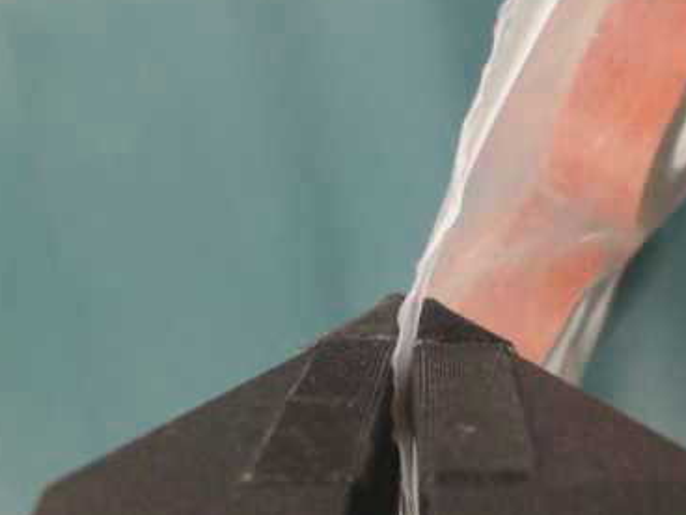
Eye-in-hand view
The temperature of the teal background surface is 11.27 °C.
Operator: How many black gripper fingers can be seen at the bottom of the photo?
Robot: There are two black gripper fingers.
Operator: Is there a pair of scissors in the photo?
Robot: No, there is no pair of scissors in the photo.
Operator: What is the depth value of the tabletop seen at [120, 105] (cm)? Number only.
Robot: 35.3
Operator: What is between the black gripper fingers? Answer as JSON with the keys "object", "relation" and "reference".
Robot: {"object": "edge of the clear plastic wrapping", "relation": "between", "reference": "black gripper fingers"}
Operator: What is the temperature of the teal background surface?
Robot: 11.27 °C
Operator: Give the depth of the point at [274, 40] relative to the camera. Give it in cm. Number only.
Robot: 32.6
